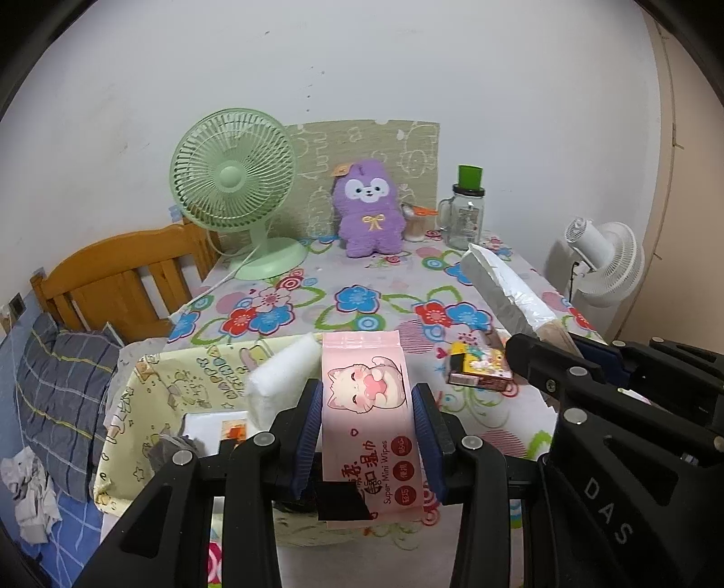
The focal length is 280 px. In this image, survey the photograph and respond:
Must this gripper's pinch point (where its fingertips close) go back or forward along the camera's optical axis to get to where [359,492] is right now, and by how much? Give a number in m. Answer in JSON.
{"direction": "back", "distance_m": 0.037}

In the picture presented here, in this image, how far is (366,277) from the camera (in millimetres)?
495

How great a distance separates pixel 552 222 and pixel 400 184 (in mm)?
523

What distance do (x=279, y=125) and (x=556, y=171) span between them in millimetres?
766

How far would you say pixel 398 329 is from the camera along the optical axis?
1.252 feet

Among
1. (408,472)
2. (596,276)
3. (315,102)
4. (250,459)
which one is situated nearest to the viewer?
(250,459)

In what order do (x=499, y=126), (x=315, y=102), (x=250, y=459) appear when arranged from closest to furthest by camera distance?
(x=250, y=459)
(x=315, y=102)
(x=499, y=126)

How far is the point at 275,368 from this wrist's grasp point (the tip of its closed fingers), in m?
0.080

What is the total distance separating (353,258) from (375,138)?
29.1 centimetres

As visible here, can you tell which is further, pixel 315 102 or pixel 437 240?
pixel 437 240

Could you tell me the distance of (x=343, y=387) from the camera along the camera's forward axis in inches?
4.71

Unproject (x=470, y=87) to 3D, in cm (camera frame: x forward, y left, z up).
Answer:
(46.5, -25.4, 55.1)

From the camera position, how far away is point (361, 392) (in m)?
0.119

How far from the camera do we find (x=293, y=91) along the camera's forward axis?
0.445m

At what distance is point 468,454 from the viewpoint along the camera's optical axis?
7.2 cm

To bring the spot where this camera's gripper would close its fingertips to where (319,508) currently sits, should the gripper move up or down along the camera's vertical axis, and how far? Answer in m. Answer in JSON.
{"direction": "down", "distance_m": 0.040}

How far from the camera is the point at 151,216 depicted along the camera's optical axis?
54.0 cm

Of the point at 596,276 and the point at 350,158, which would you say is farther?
the point at 596,276

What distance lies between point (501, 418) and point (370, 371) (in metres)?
0.213

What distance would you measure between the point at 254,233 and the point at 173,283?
34.3 cm

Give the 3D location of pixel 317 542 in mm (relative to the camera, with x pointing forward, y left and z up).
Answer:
(149, 34, -162)

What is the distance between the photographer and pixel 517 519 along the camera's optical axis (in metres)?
0.169

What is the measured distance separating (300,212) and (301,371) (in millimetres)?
529

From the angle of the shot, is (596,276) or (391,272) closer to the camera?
(391,272)

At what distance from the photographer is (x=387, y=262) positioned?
0.543 m

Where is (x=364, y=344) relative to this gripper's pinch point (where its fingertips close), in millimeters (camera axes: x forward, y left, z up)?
(4, 0, 21)

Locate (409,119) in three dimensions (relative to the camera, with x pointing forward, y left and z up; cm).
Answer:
(51.7, -10.3, 45.2)
